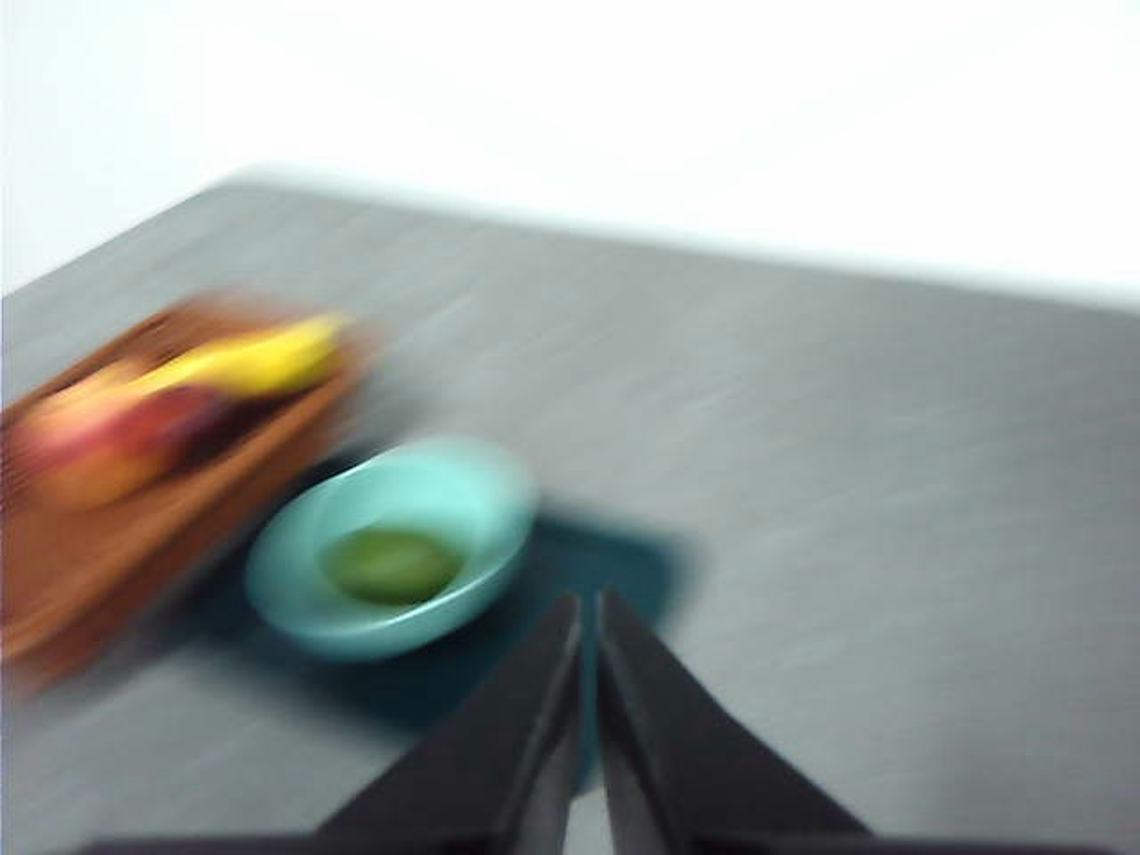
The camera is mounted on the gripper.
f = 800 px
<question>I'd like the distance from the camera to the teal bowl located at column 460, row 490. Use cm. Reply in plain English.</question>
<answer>Relative to the camera, the teal bowl located at column 460, row 490 sits at a depth of 46.0 cm.</answer>
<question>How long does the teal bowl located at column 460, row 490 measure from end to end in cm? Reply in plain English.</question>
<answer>The real-world length of the teal bowl located at column 460, row 490 comes to approximately 17.5 cm.</answer>
